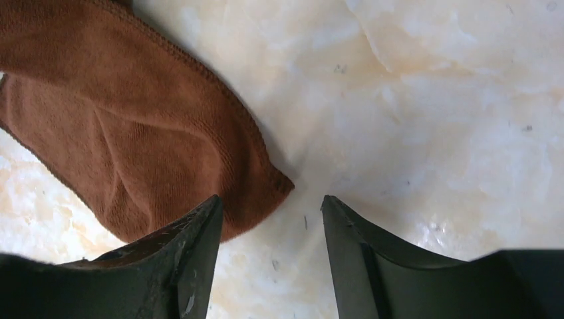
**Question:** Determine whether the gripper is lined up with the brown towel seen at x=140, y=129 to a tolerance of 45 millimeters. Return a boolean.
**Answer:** false

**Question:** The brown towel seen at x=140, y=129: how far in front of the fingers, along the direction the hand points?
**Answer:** Looks like 0.051 meters.

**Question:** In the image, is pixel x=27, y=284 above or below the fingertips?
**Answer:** Pixel x=27, y=284 appears below the fingertips in the image.

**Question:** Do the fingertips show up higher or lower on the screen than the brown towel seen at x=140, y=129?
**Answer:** The fingertips are lower in the 2D image.

